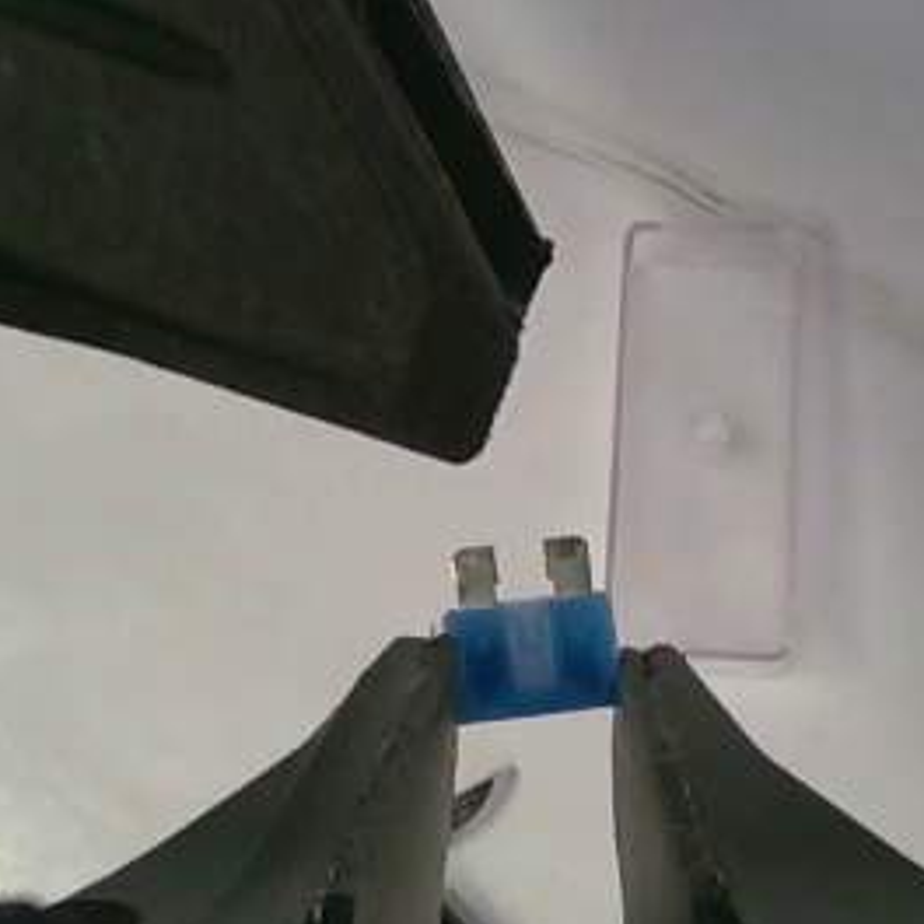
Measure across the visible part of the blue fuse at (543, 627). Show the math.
Physical size ≈ 1.7 cm
Edge pixels: (453, 637), (610, 620)
Size in the image = √((610 − 453)² + (637 − 620)²) = 158 px
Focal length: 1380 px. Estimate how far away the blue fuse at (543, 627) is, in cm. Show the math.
Distance = focal length × physical size ÷ size in the image = 1380 × 1.7 ÷ 158 = 14.8 cm
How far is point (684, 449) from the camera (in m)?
0.302
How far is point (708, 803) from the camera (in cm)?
9.6
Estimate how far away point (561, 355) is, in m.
0.310
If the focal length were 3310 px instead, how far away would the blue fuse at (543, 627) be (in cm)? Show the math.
Distance = focal length × physical size ÷ size in the image = 3310 × 1.7 ÷ 158 = 35.6 cm
